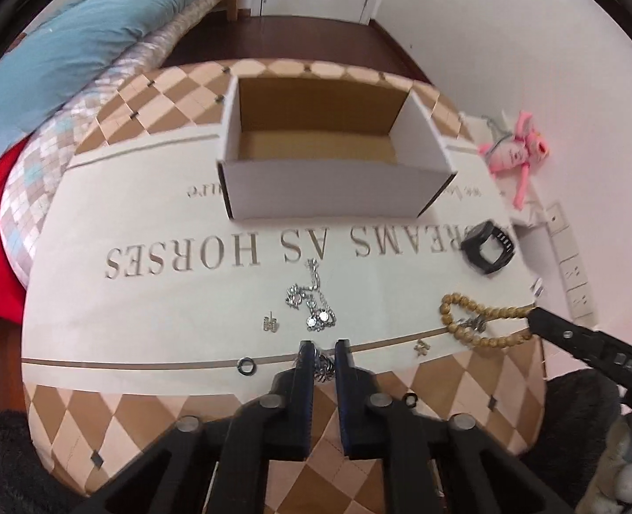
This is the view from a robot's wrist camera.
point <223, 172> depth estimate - 16.7 cm.
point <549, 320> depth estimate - 13.3 cm.
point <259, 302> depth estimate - 19.9 cm.
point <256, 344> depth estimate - 18.6 cm.
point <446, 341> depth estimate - 20.8 cm.
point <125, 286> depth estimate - 18.4 cm.
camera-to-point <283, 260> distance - 21.5 cm.
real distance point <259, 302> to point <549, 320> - 21.7 cm.
